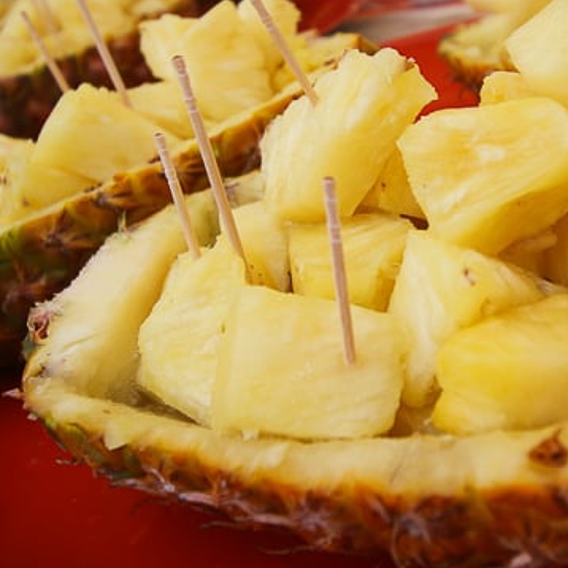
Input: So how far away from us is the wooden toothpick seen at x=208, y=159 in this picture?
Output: Maybe 0.309 meters.
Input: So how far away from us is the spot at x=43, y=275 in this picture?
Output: Maybe 0.391 meters.
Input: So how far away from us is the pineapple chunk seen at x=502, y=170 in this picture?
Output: Maybe 0.296 meters.
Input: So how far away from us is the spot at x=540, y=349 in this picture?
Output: Maybe 0.268 meters.
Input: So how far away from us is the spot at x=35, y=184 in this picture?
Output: Maybe 0.405 meters.
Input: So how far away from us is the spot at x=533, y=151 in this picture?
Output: Maybe 0.294 meters.
